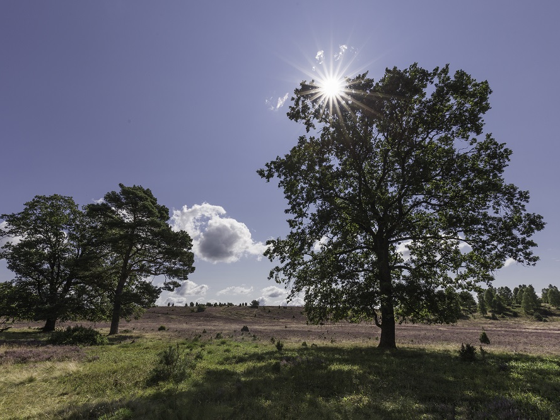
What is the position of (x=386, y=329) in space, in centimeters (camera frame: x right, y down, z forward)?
(682, 758, 1634)

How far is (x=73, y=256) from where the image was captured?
2763 cm

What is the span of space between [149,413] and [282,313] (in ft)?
252

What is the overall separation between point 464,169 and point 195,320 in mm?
57039

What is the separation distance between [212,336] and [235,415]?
77.1 ft

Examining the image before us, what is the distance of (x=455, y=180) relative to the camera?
15.1 m

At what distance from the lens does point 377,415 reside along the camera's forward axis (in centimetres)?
593

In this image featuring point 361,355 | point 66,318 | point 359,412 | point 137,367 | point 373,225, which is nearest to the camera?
point 359,412

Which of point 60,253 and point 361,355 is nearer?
point 361,355

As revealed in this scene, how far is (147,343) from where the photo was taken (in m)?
19.3

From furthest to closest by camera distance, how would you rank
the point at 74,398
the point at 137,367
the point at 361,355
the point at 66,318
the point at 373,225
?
the point at 66,318 > the point at 373,225 > the point at 361,355 > the point at 137,367 > the point at 74,398

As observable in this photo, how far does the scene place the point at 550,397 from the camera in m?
6.63

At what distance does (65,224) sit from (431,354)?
35739mm

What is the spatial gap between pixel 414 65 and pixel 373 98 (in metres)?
3.07

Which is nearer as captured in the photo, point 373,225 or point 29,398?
point 29,398

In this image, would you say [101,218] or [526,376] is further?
[101,218]

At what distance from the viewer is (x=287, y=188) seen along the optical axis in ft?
53.7

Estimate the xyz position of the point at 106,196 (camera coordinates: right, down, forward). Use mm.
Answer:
(-16941, -1333, 25647)

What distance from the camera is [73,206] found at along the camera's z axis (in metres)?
29.9

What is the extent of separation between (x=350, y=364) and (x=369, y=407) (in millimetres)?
5291

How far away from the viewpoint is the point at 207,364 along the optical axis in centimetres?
1234

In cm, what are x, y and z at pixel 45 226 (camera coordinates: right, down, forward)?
(-2491, 177, 2805)

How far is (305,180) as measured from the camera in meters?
16.2
